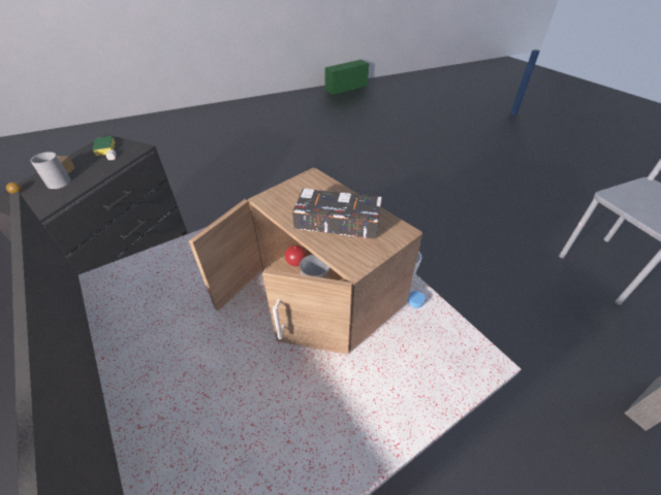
Between pixel <226, 250> and the box seen at <337, 212>, the one closer to the camera is the box seen at <337, 212>.
Looking through the camera, pixel <412, 238> is about 86.9 cm away.
Pixel <328, 254> sits 83.4 cm from the camera.
Of pixel <252, 241> and pixel <374, 189>, the camera is closer to pixel <252, 241>.
Pixel <371, 201> has a depth from the camera of 88.6 cm.
